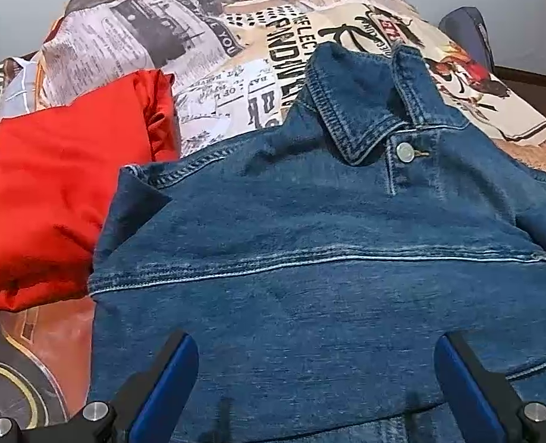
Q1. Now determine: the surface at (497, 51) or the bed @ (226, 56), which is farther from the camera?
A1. The surface at (497, 51).

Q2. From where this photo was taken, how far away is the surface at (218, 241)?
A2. Roughly 23.3 cm.

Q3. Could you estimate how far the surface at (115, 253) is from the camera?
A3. Roughly 23.2 cm.

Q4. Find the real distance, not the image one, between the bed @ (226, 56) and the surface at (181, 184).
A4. Roughly 33.2 cm.

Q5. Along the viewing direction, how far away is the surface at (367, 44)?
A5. Roughly 47.6 cm.

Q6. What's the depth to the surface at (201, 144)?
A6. Roughly 36.5 cm.

